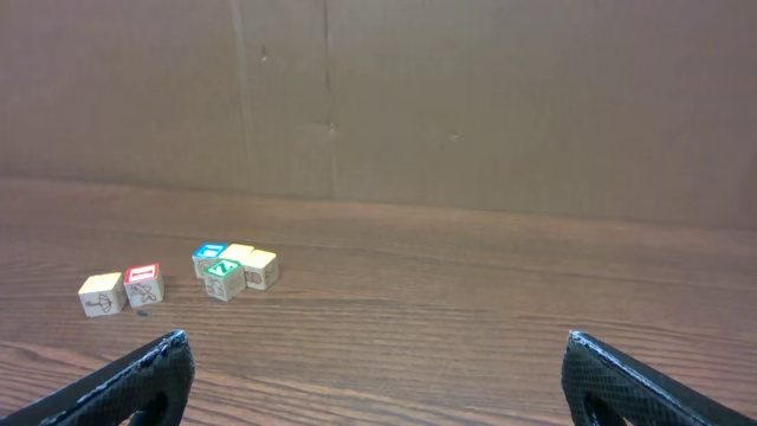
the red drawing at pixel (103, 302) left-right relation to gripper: Left
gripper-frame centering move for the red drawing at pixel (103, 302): 273 mm to the left / 169 mm down
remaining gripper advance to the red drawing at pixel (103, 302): 234 mm
